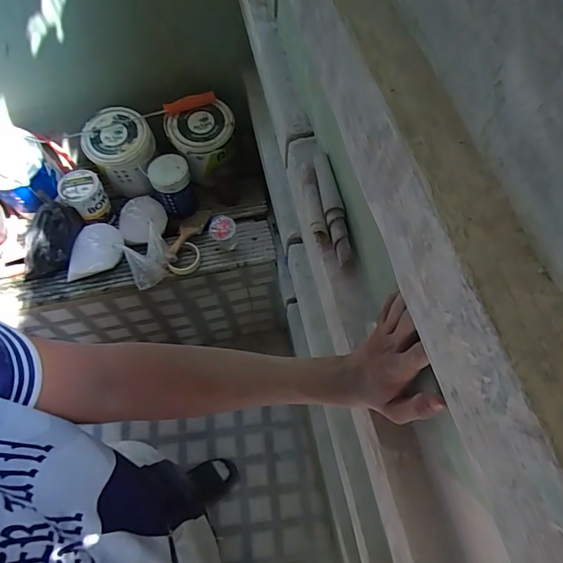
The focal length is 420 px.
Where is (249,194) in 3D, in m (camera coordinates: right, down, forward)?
(-0.095, -0.259, 1.242)

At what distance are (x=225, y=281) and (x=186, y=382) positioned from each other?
834 millimetres

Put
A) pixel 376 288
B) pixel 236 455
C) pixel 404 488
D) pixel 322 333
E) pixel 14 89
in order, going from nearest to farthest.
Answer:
1. pixel 404 488
2. pixel 376 288
3. pixel 322 333
4. pixel 14 89
5. pixel 236 455

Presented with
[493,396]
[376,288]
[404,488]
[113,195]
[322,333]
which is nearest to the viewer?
[493,396]

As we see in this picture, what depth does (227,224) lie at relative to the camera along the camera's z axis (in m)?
1.103

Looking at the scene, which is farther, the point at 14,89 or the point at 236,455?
the point at 236,455

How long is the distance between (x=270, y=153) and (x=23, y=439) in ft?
2.641

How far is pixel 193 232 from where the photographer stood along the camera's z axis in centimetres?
117.9

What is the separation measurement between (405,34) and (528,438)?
0.251 metres

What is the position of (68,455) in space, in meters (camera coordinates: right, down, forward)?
(-0.180, 0.148, 0.353)

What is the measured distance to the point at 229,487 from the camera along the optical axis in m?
1.356

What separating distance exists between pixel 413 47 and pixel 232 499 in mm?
1434

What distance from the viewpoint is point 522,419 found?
0.588ft

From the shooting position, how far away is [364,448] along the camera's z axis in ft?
1.534

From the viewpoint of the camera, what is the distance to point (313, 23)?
37.0 cm

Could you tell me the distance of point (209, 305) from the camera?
1325 millimetres

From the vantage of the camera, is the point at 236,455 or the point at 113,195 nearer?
the point at 113,195

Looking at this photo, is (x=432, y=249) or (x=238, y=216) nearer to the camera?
(x=432, y=249)

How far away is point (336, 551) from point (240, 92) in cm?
145.3

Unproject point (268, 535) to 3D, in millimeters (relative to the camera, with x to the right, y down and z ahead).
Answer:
(-40, 818, 1346)

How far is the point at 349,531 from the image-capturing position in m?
0.851

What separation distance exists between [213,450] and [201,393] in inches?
45.45

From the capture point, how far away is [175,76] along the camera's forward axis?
128.2cm
